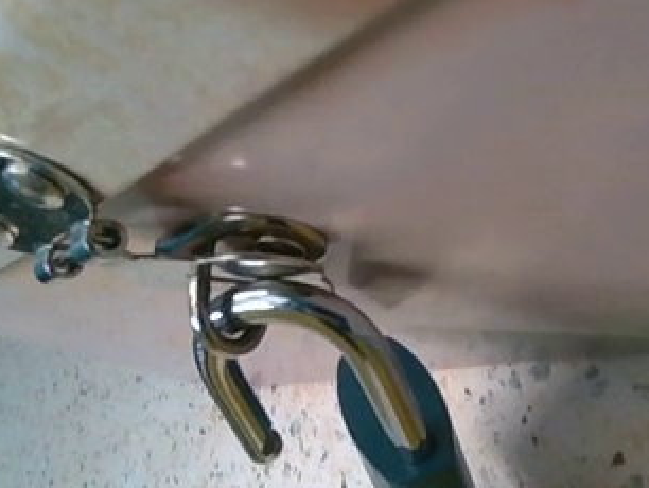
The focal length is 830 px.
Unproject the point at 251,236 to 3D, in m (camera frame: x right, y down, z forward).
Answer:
(-0.007, -0.001, 0.076)

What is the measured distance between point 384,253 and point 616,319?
3.0 cm

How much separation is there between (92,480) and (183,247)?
19.6 centimetres

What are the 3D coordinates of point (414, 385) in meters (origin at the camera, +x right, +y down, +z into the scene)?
(0.010, 0.015, 0.091)

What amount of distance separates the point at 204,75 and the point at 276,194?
0.019 metres

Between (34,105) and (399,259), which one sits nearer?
(34,105)

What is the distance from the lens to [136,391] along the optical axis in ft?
0.804

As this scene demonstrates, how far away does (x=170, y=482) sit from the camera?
207mm

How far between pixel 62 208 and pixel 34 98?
1.6 centimetres

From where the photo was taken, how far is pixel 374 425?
90 millimetres

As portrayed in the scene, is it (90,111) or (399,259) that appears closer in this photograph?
(90,111)

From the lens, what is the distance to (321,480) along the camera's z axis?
0.506 feet

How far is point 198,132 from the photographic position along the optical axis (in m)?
0.061

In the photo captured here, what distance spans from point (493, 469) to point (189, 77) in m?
0.086

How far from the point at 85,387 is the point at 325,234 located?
8.91 inches

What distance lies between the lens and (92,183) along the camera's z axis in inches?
2.81

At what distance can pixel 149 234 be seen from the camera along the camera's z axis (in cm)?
8.4

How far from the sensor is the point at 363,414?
91 millimetres

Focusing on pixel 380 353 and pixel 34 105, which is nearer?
pixel 34 105

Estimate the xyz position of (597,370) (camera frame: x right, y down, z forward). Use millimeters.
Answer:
(37, 17, 110)

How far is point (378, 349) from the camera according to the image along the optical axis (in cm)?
8.0
